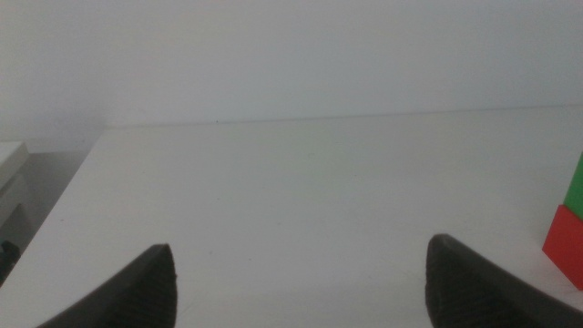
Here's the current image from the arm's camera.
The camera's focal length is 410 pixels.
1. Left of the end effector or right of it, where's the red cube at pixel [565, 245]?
Right.
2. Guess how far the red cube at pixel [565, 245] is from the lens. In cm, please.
35.1 centimetres.
